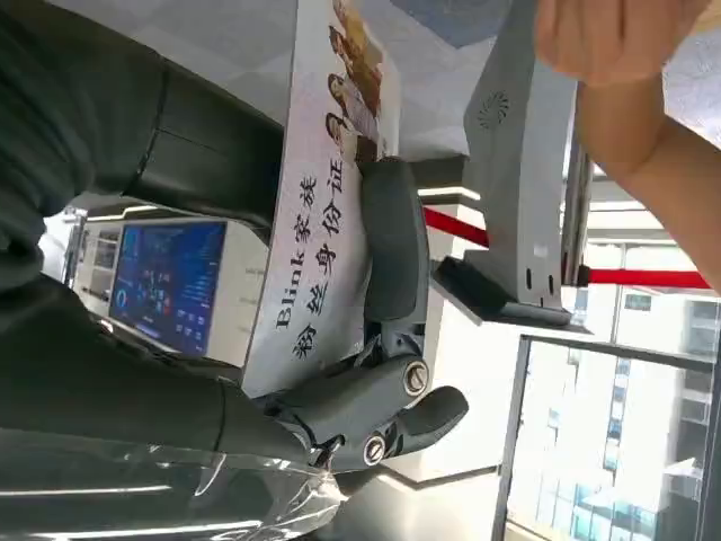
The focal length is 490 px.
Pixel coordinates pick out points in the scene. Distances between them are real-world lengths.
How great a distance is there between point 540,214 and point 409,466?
8.373ft

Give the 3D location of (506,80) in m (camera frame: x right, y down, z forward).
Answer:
(0.381, -0.494, 1.252)

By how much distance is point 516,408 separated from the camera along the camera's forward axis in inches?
148.86

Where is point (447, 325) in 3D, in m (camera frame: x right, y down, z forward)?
(0.615, 0.383, 3.393)

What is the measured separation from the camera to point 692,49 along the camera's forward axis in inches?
71.29

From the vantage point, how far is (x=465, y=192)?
11.264ft

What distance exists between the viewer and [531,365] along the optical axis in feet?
12.664

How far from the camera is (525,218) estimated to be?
3.853ft

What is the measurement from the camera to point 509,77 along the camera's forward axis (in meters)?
1.245

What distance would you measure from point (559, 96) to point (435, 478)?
2.810 metres

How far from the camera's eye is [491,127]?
1267 mm

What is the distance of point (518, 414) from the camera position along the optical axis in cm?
377.7

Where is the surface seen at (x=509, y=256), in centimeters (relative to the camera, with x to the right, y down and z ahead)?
(35.9, -3.4, 115.6)

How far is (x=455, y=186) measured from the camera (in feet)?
11.433

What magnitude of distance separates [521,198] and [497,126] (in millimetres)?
219
